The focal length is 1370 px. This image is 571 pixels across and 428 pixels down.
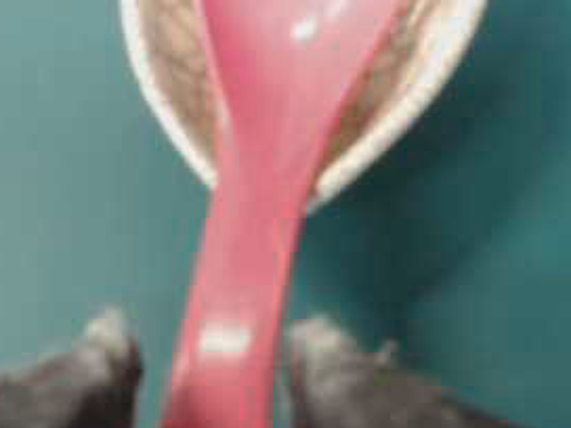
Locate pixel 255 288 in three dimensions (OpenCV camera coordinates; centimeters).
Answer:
(-0.4, 1.0, 18.4)

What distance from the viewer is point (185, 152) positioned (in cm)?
21.8

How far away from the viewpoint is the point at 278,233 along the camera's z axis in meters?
0.190

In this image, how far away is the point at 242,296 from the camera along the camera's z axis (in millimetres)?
183

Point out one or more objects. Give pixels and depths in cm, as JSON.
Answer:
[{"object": "spoon", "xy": [271, 139], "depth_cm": 20.2}]

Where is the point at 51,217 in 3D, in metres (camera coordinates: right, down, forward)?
(-0.042, 0.001, 0.244)

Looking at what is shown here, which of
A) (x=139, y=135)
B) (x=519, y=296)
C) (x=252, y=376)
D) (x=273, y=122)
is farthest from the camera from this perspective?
(x=139, y=135)

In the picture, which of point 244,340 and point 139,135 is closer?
point 244,340

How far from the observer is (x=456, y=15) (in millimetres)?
227

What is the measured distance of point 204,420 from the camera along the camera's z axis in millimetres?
172

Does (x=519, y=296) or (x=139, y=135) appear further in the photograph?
(x=139, y=135)

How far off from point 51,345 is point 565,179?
3.66 inches

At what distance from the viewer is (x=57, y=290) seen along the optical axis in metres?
0.235

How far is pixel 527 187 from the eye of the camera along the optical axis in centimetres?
23.9

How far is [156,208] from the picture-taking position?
24.3cm

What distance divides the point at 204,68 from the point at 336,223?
0.116ft

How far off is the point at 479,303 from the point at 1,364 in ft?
0.265

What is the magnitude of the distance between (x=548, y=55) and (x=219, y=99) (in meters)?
0.072
